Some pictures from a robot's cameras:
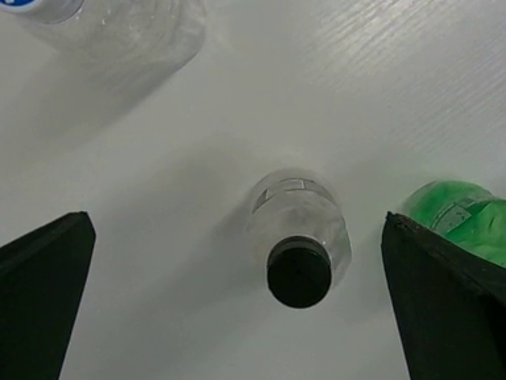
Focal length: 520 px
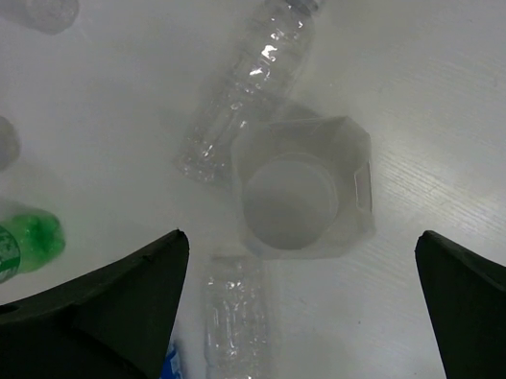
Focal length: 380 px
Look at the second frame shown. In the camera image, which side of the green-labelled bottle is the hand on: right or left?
right
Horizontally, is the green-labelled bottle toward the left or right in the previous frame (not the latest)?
right
